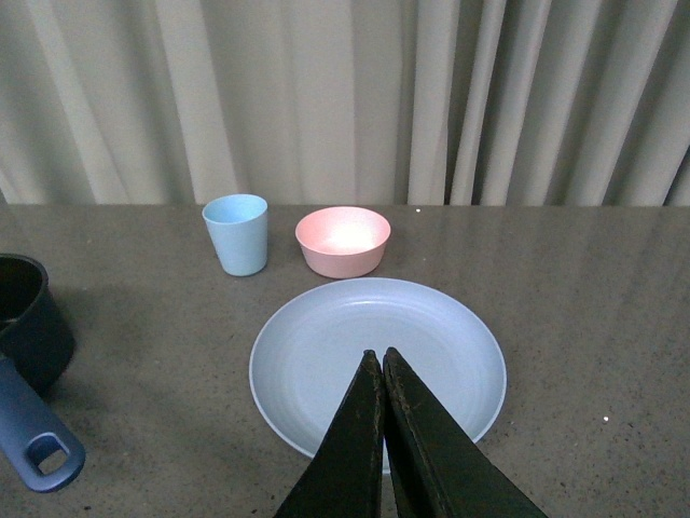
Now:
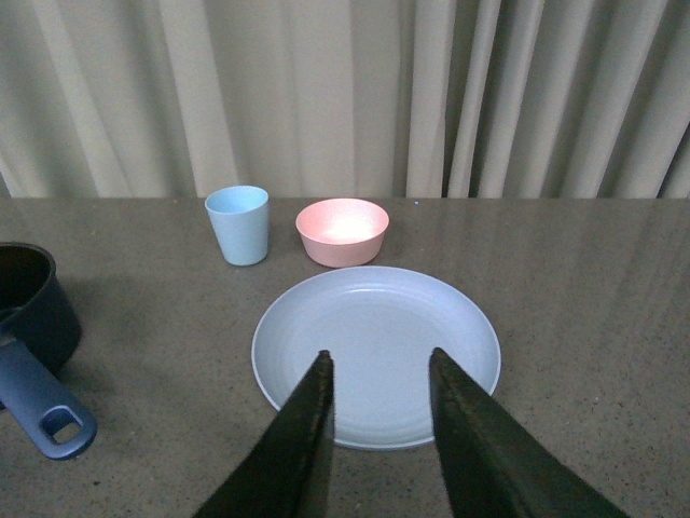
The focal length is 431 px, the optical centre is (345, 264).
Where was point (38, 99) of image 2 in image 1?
[34, 105]
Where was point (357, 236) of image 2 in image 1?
[358, 246]
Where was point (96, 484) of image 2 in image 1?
[87, 509]
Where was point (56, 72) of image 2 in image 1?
[52, 78]
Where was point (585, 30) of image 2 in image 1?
[591, 36]
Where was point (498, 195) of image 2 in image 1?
[501, 203]
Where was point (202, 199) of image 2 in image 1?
[200, 206]
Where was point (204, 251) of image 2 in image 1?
[202, 261]
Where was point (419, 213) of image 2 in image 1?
[421, 221]
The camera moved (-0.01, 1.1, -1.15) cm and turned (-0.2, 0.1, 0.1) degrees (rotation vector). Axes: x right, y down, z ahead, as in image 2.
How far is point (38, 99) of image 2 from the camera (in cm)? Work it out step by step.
Same point in image 1: (34, 105)
Lens distortion: small
Corrected for the turn = (34, 105) rotated by (0.2, -0.1, -0.1) degrees = (32, 104)
Disparity in x = 32 - 38 = -6 px, too small to triangulate
Depth ≈ 66.4 cm
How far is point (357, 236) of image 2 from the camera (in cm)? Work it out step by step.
Same point in image 1: (358, 246)
Lens distortion: small
Corrected for the turn = (358, 246) rotated by (0.2, -0.1, -0.1) degrees = (357, 244)
Disparity in y = 244 - 236 = 8 px, too small to triangulate
Depth ≈ 59.0 cm
